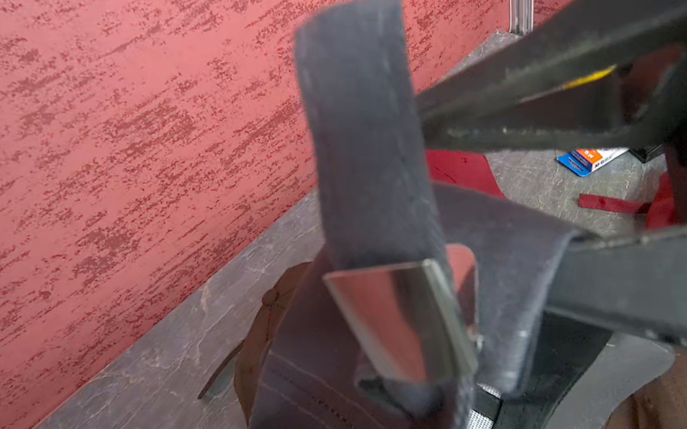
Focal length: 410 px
### Which of the point at (24, 52) or the point at (447, 39) is the shorter distance from the camera?
Closer: the point at (24, 52)

### Tell me the distance between the point at (119, 408) and the point at (275, 235).
My estimate is 25.0cm.

### The point at (444, 412) closer than 3.3cm to the lens? True or false?
false

### Any idea how far the point at (444, 412) is from the point at (70, 276)?
Around 54.7cm, point to point.

